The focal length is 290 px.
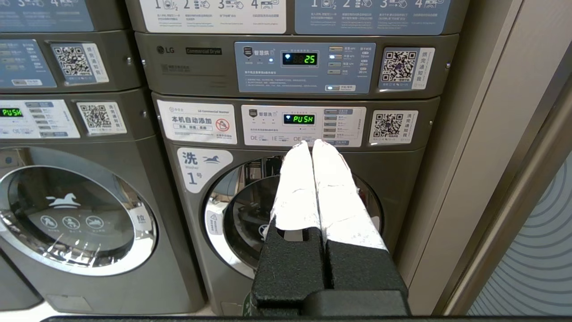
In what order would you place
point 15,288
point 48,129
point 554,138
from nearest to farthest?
point 554,138 < point 48,129 < point 15,288

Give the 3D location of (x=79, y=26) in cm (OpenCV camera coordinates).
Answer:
(-43.6, -28.3, 60.7)

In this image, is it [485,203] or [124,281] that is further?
[124,281]

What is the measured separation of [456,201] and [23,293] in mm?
1672

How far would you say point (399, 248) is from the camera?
3.238 ft

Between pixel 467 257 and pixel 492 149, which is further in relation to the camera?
pixel 467 257

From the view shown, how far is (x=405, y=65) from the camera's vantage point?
604mm

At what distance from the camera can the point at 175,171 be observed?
0.808m

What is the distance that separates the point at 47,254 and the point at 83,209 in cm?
27.2

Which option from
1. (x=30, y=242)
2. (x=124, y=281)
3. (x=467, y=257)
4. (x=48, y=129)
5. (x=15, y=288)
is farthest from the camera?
(x=15, y=288)

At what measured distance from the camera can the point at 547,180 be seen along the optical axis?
669 millimetres

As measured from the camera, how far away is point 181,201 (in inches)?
35.32

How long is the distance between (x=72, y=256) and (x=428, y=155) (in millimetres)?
1201

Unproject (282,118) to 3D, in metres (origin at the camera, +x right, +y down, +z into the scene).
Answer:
(-0.015, -0.099, 0.675)

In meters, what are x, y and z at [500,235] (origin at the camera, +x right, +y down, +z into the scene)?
(0.578, 0.201, 0.800)

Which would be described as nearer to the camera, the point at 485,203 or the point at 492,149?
the point at 492,149

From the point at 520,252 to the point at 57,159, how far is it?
4.191 feet

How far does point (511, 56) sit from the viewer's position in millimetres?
568

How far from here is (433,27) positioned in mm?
564

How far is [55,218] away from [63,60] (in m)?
0.553

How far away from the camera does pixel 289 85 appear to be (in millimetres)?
629

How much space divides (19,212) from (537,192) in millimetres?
1465

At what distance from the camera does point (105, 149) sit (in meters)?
0.778
